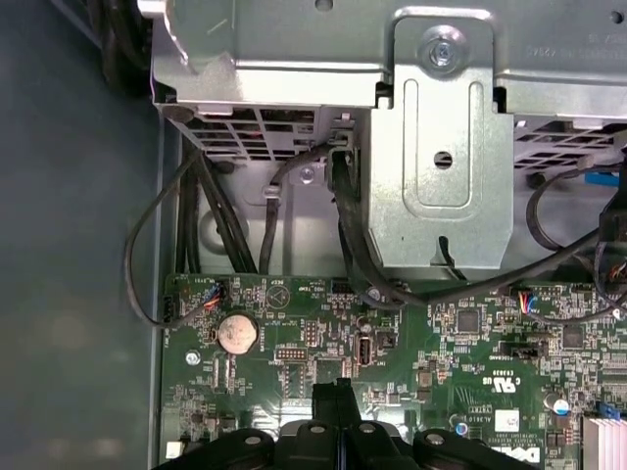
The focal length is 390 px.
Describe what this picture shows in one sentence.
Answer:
A black gripper is positioned over a green circuit board inside a metal computer or electronics chassis, with black cables and a silver metal bracket above the board.
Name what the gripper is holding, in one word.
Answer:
Nothing
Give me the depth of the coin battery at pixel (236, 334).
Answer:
Roughly 0.199 meters.
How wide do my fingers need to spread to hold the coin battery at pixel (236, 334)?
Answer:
Roughly 0.020 meters.
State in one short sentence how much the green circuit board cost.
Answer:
I can't tell its price from the photo.
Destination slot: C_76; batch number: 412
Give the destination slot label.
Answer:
C_76
